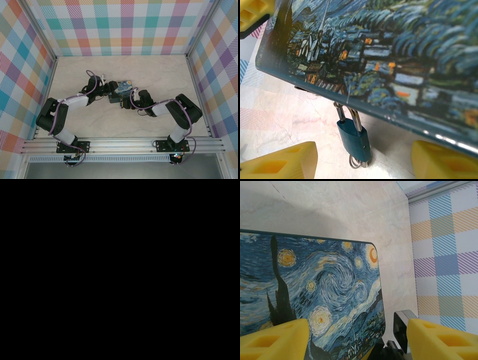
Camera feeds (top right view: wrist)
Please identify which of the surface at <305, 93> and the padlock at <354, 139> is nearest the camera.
the padlock at <354, 139>
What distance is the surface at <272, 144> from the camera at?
10.0 inches
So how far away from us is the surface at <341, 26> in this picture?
2.2 inches
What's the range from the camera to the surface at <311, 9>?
3.0 inches
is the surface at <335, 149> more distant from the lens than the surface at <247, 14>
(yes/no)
yes
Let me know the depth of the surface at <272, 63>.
4.0 inches
